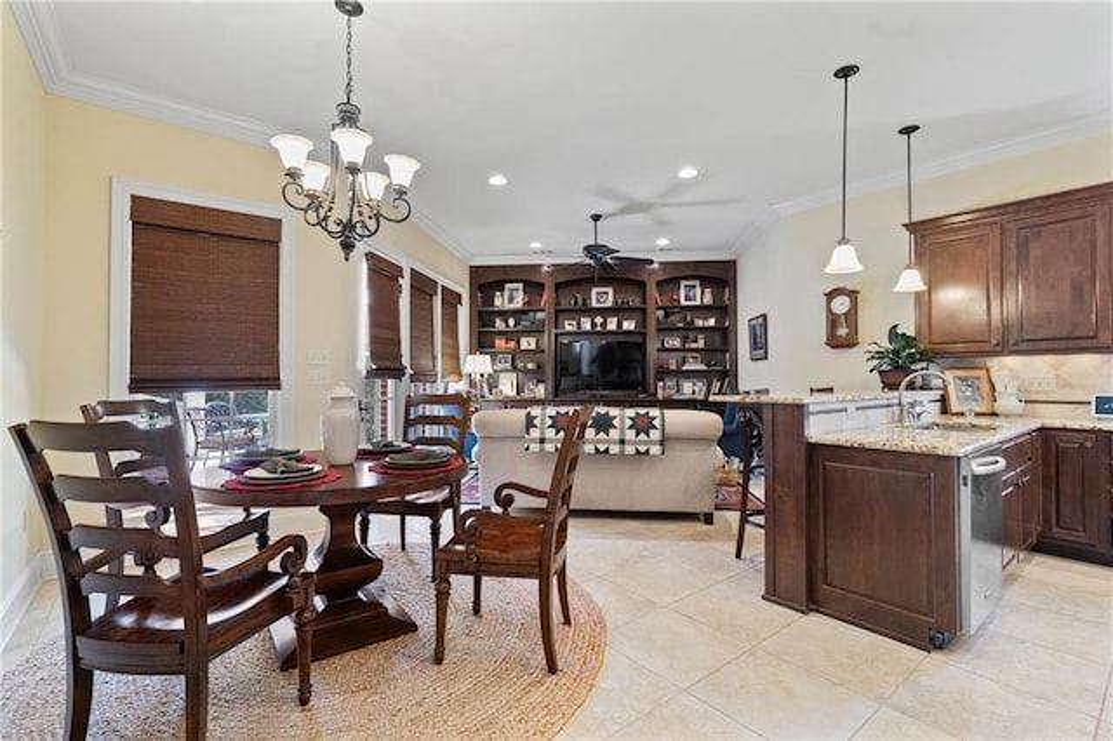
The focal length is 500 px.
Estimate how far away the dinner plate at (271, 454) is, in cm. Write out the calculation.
Endpoints: (232, 458), (301, 451)
Real size ≈ 31.6 cm
Size in the image = √((301 - 232)² + (458 - 451)²) = 69 px
Distance from the camera = focal length · real size / size in the image = 500 · 31.6 / 69 = 229.0 cm
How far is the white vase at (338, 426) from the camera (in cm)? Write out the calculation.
Endpoints: (340, 386), (340, 465)
Real size ≈ 35.4 cm
Size in the image = 465 - 386 = 79 px
Distance from the camera = focal length · real size / size in the image = 500 · 35.4 / 79 = 224.1 cm
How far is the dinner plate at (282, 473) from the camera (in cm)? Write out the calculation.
Endpoints: (243, 472), (325, 472)
Real size ≈ 30.8 cm
Size in the image = 325 - 243 = 82 px
Distance from the camera = focal length · real size / size in the image = 500 · 30.8 / 82 = 187.8 cm
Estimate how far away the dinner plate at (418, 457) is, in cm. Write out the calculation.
Endpoints: (382, 460), (455, 455)
Real size ≈ 31.5 cm
Size in the image = √((455 - 382)² + (460 - 455)²) = 73 px
Distance from the camera = focal length · real size / size in the image = 500 · 31.5 / 73 = 215.8 cm
